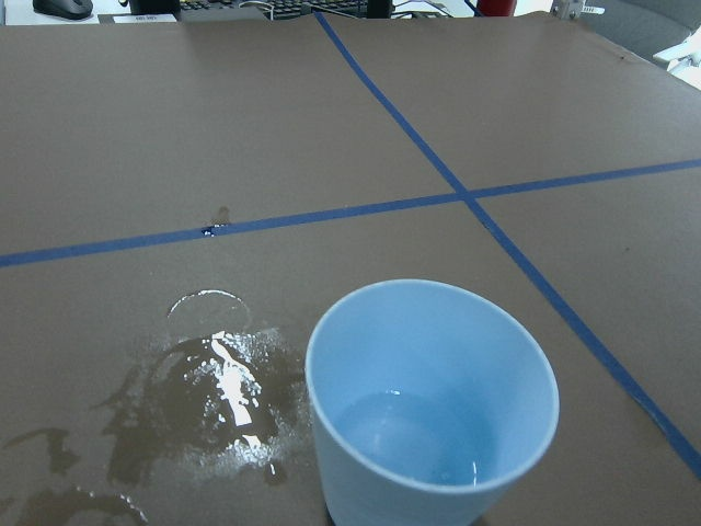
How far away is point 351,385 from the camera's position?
20.3 centimetres

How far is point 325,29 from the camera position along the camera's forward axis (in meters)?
0.623

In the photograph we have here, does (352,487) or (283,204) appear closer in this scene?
(352,487)

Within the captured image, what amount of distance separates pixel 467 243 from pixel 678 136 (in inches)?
12.20

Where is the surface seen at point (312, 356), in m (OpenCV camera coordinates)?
(-0.012, 0.030, 0.157)

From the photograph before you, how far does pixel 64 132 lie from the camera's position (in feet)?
1.285

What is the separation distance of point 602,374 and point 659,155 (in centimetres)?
29.0

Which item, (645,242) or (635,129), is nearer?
(645,242)

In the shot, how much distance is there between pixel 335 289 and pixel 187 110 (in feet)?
0.799

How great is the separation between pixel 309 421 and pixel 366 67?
16.74 inches

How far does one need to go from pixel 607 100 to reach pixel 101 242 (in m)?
0.515

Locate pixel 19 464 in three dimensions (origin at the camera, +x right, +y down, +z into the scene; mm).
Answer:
(-134, 82, 204)

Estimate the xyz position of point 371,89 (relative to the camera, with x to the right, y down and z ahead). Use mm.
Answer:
(21, -171, 504)

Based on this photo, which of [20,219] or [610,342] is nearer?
[610,342]

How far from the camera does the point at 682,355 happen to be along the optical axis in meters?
0.282

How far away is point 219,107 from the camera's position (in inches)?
17.55

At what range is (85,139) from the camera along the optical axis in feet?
1.264

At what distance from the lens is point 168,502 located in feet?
0.652

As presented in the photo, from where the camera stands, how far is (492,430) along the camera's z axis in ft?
0.602

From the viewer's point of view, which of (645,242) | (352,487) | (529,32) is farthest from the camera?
(529,32)

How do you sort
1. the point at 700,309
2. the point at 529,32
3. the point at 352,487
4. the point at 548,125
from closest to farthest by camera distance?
the point at 352,487 < the point at 700,309 < the point at 548,125 < the point at 529,32

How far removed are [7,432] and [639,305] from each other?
33.9 cm

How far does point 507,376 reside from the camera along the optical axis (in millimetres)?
175
